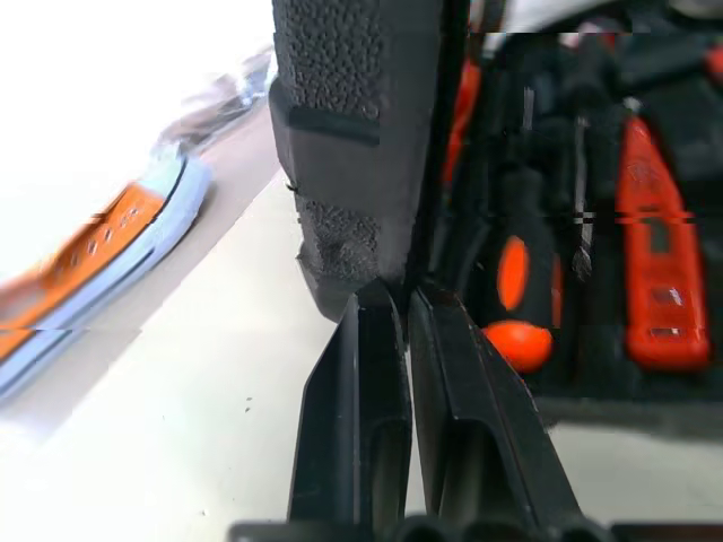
Between point [542, 321] and point [516, 50], which is nearer the lens?
Answer:
point [542, 321]
Which is the more distant of point [607, 71] and point [322, 221]?
Answer:
point [607, 71]
Need to know the nearer one: point [490, 297] or point [376, 303].
Answer:
point [376, 303]
Estimate the distance between the camera and point [603, 410].
Answer:
4.0 inches
what is distance between point [516, 50] and point [376, 303]
Answer:
5.8 inches
